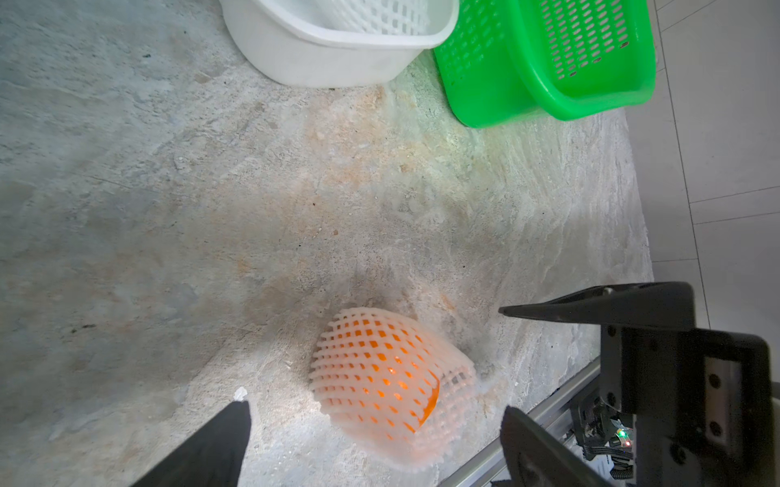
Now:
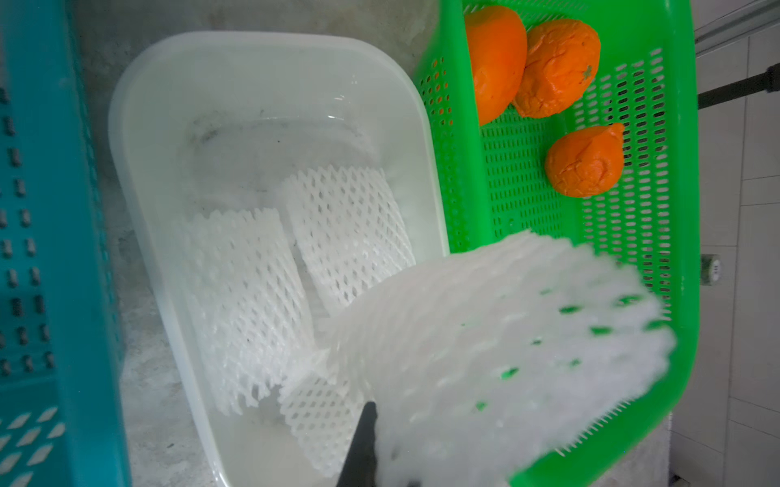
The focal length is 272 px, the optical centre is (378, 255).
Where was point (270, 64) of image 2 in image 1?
out of view
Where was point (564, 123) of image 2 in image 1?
out of view
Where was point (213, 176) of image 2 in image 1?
out of view
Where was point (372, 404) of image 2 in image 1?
moved
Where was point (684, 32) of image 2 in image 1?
out of view
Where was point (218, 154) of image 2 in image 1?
out of view
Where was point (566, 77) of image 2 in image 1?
out of view
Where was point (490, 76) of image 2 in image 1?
out of view
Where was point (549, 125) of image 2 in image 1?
out of view
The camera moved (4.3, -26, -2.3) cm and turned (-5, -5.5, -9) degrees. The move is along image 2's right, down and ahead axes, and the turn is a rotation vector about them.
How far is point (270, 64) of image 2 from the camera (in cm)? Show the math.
Same point in image 1: out of view, so can't triangulate
Depth by eye: about 14.2 cm
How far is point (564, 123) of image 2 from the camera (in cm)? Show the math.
Same point in image 1: out of view, so can't triangulate
Depth by eye: about 31.3 cm
